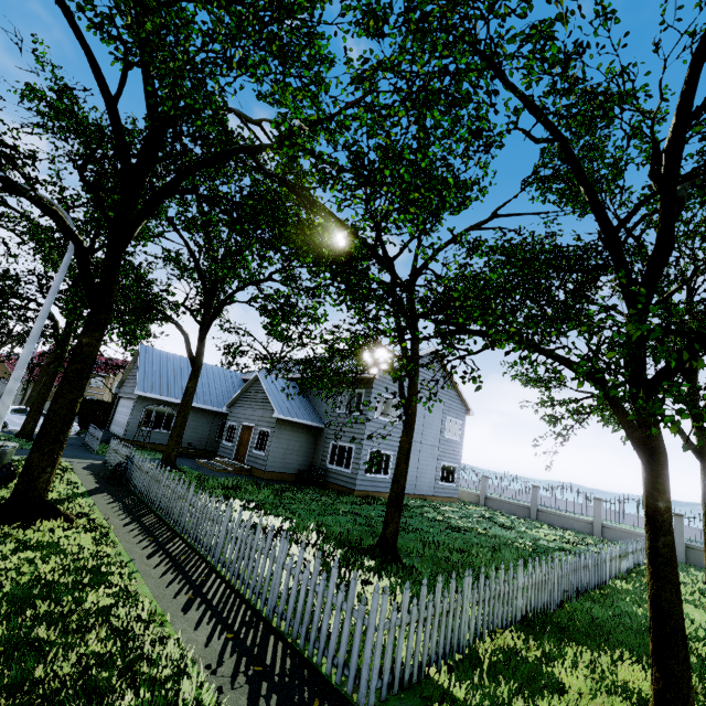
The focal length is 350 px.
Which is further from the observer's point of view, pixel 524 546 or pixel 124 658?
pixel 524 546

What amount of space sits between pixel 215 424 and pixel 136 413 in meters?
5.08

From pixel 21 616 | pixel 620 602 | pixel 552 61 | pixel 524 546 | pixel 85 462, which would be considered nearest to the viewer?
pixel 552 61

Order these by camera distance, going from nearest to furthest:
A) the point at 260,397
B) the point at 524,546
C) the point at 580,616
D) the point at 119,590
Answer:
the point at 119,590 → the point at 580,616 → the point at 524,546 → the point at 260,397

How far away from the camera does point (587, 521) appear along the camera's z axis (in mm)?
19984

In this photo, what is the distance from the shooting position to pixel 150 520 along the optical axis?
8.69 meters

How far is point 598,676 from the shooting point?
17.1 ft

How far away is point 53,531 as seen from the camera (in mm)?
6805

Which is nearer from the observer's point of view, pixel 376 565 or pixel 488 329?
pixel 376 565

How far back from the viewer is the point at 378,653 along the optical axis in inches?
157

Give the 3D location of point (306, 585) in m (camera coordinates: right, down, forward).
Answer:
(-0.66, 3.25, 4.93)

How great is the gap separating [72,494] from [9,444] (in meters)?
2.42

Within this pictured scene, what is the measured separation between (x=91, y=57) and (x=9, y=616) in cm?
1117

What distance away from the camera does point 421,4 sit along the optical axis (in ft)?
13.5

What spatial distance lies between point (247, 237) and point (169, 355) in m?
18.0

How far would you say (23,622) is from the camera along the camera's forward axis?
4.12 meters

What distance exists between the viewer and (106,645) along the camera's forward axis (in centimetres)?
404

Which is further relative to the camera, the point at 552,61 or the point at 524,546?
the point at 524,546

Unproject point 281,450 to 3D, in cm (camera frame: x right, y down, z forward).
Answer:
(-389, 533, 1928)

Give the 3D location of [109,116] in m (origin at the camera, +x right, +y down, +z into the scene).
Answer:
(-6.10, -5.94, 8.86)

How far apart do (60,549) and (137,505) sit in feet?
12.5

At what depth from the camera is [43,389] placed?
59.2 ft

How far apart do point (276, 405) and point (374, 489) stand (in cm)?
692
